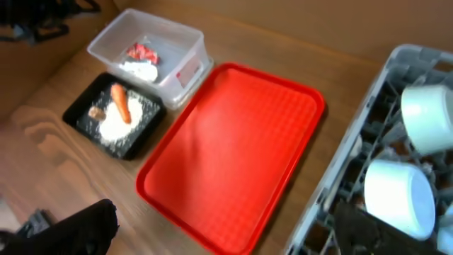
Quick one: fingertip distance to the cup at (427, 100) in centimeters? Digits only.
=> 41.1
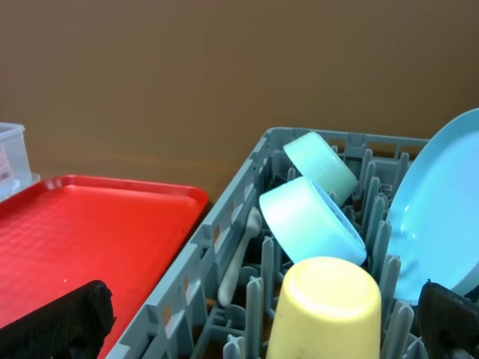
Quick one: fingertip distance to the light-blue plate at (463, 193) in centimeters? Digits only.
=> 27.9
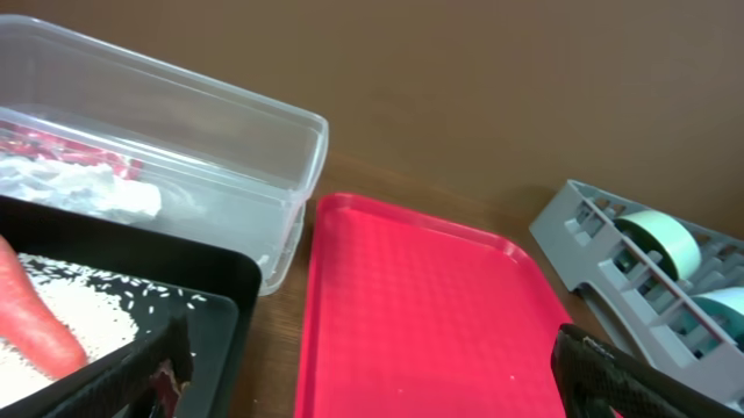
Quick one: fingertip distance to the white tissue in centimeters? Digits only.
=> 31.5
